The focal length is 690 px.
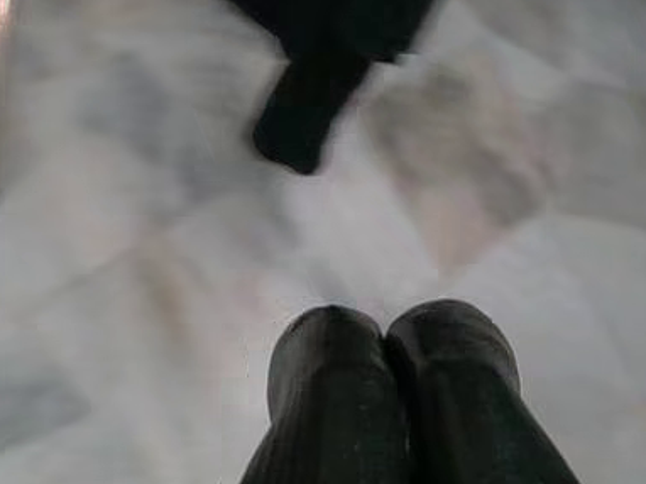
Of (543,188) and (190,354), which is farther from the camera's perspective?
(543,188)

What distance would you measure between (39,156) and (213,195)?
219 millimetres

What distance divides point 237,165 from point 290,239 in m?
0.13

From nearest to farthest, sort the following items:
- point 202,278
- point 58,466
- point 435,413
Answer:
1. point 435,413
2. point 58,466
3. point 202,278

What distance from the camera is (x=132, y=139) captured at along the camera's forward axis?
3.001ft

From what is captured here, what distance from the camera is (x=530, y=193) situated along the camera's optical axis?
1.09 metres

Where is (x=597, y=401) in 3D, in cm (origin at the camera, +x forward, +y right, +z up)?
(93.1, 38.4, -22.3)

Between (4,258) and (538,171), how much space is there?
803 mm

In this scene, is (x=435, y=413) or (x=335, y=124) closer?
(x=435, y=413)

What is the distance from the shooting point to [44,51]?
0.94 m

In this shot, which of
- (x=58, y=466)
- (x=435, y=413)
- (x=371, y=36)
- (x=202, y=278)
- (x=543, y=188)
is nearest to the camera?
(x=435, y=413)

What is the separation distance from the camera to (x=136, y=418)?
764mm

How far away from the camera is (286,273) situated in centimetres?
88.7

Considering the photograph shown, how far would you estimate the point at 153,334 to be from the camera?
2.648ft

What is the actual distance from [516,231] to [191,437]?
57.4 centimetres

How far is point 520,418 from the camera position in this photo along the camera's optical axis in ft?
0.21

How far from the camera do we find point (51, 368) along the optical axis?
768 millimetres

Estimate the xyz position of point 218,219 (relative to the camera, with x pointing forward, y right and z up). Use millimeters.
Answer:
(896, -135, 29)

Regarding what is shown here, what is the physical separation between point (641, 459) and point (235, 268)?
61.1cm

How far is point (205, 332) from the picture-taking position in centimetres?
82.3

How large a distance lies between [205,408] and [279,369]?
2.412ft

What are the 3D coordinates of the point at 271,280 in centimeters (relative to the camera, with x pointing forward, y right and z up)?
(87.6, -6.6, -4.9)
